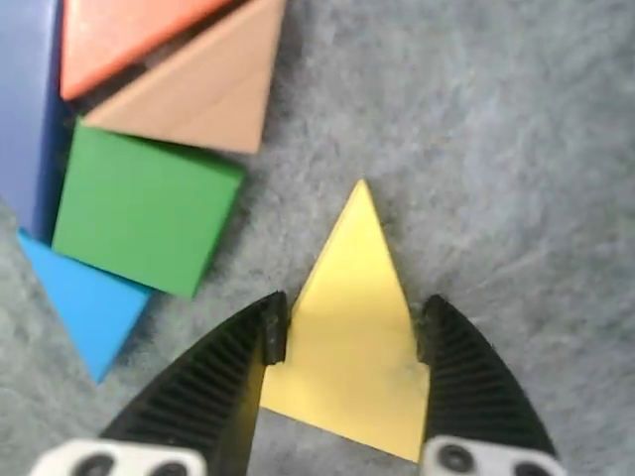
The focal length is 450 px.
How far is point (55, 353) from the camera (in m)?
0.135
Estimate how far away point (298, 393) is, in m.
0.129
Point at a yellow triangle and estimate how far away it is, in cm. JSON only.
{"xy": [371, 392], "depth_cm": 12.8}
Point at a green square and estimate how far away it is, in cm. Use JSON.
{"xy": [146, 203], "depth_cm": 10.4}
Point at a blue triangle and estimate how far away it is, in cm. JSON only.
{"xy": [100, 304], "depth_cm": 11.7}
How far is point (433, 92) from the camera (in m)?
0.096
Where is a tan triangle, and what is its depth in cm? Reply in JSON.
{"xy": [203, 98], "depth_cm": 9.2}
